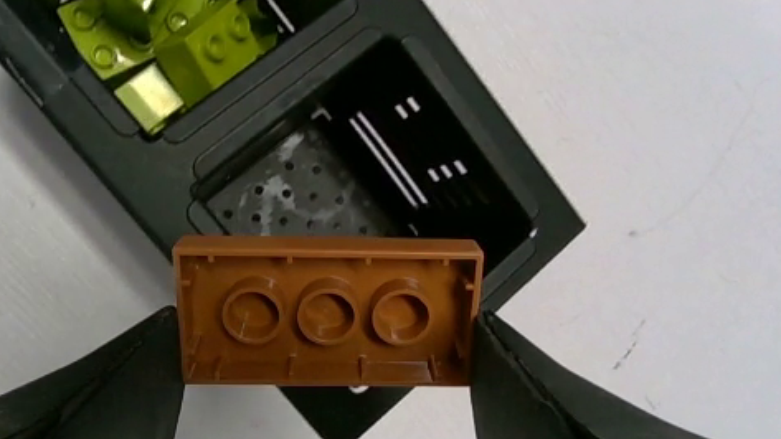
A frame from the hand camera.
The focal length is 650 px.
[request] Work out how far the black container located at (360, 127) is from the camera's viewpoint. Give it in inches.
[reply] 10.7
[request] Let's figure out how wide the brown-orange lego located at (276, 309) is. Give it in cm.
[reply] 3.2
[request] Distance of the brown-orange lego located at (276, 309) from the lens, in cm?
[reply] 13.9
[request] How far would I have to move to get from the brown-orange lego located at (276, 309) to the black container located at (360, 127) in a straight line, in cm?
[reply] 14.8
